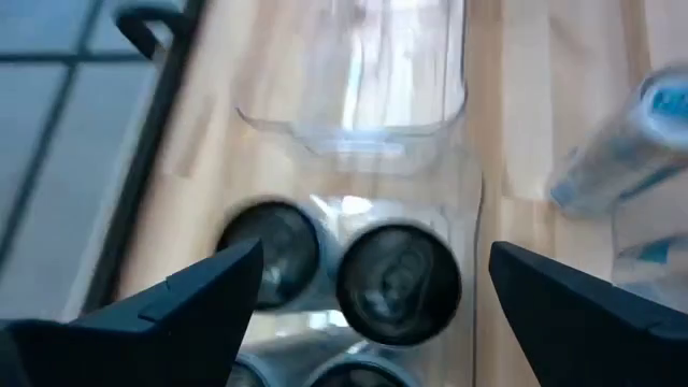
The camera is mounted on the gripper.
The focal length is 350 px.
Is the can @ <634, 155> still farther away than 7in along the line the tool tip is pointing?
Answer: no
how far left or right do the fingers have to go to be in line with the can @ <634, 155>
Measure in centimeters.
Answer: right by 15.5cm
